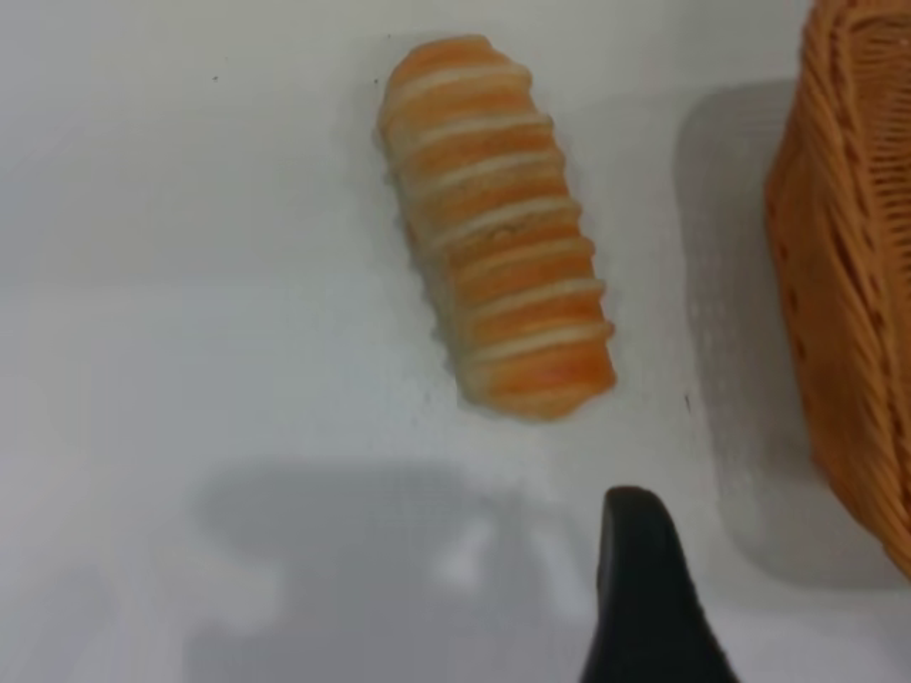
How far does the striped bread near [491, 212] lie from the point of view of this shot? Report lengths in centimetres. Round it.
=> 31 cm.
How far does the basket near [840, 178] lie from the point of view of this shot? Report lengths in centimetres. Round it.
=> 27 cm.
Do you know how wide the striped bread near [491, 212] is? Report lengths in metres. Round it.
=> 0.06 m.
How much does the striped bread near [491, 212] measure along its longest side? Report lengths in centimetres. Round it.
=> 15 cm.
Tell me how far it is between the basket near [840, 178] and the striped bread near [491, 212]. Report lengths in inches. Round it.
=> 4 in.
